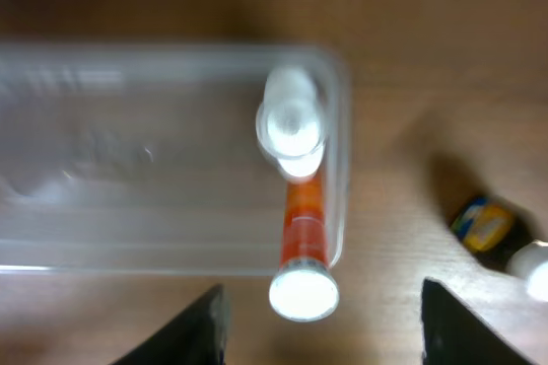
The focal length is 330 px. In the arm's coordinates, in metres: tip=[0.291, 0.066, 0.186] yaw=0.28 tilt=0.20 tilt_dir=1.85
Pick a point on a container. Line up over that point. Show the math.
Container: at (138, 188)
Going straight down, the gripper lands at: (314, 189)
Gap right in the picture ≈ -0.158 m
Gap up in the picture ≈ -0.016 m
Picture right, in the arm's axes = (cos(yaw), sin(yaw)) = (cos(0.28), sin(0.28)) = (0.961, 0.276)
Picture up, in the arm's axes = (-sin(yaw), cos(yaw)) = (-0.276, 0.961)
Move = gap right × picture right + gap up × picture up = -0.158 × (0.961, 0.276) + (-0.016) × (-0.276, 0.961) = (-0.147, -0.059) m
New position = tip + move = (0.291, 0.066) + (-0.147, -0.059) = (0.144, 0.007) m
Distance to move = √((-0.147)² + (-0.059)²) = 0.158 m
Lined up before the move (within 0.02 m)? 0.158 ≥ 0.02, so no
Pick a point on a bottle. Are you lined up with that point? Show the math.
Bottle: at (492, 231)
Going straight down, the gripper lands at: (314, 189)
Gap right in the picture ≈ 0.132 m
Gap up in the picture ≈ -0.035 m
Picture right, in the arm's axes = (cos(yaw), sin(yaw)) = (cos(0.28), sin(0.28)) = (0.961, 0.276)
Picture up, in the arm's axes = (-sin(yaw), cos(yaw)) = (-0.276, 0.961)
Move = gap right × picture right + gap up × picture up = 0.132 × (0.961, 0.276) + (-0.035) × (-0.276, 0.961) = (0.137, 0.003) m
New position = tip + move = (0.291, 0.066) + (0.137, 0.003) = (0.428, 0.069) m
Distance to move = √(0.137² + 0.003²) = 0.137 m
Lined up (within 0.02 m)? 0.137 ≥ 0.02, so no
